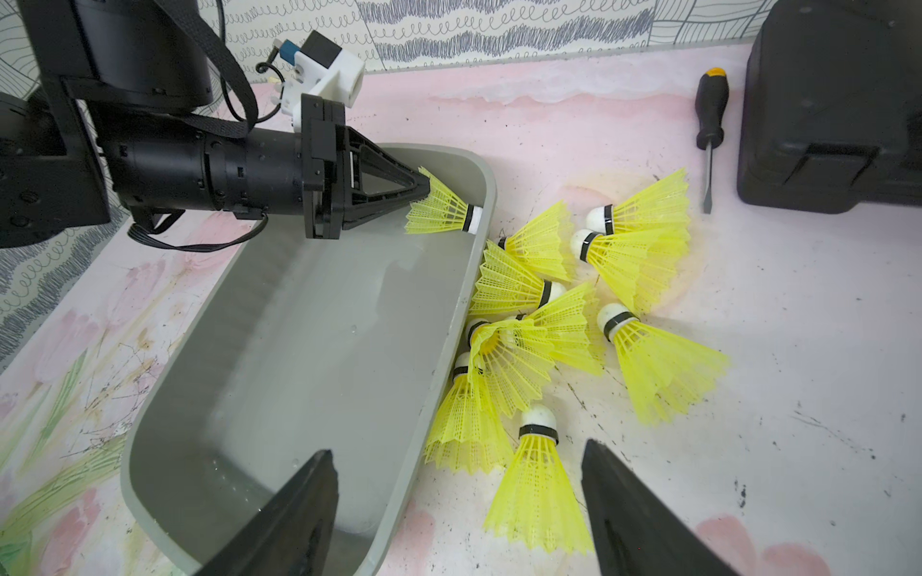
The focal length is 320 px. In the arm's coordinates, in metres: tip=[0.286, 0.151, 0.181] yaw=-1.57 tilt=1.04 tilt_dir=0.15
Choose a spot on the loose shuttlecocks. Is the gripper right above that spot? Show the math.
Loose shuttlecocks: pixel (635, 260)
Spot straight below the gripper: (508, 482)
Offset right in the image: about 0.101 m
Offset up in the image: about 0.128 m
Image right, in the arm's axes = (cos(yaw), sin(yaw)) = (cos(-1.57), sin(-1.57)) = (0.001, -1.000)
Image up, in the arm's axes = (-sin(yaw), cos(yaw)) = (1.000, 0.001)
Move = offset right * image right + offset up * image up = 0.101 * (0.001, -1.000) + 0.128 * (1.000, 0.001) = (0.128, -0.101) m
Target = tip + move = (0.286, 0.151) + (0.128, -0.101) = (0.414, 0.050) m
Distance to move = sqrt(0.128^2 + (-0.101)^2) = 0.163 m
Lined up (within 0.02 m)? 0.163 >= 0.02, so no
